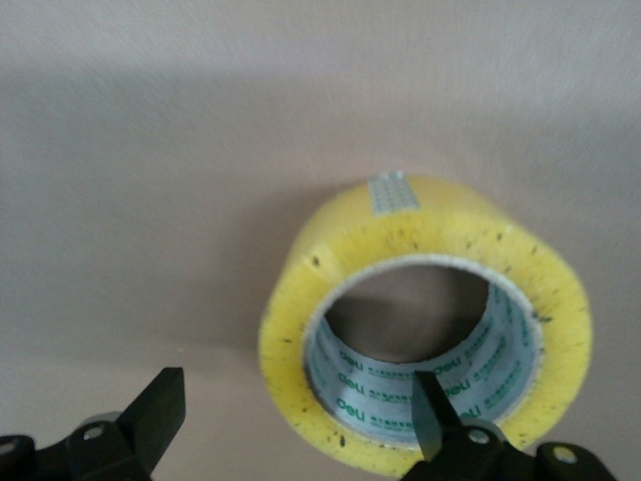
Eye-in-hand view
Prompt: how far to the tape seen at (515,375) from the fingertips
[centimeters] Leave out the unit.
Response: 8.5

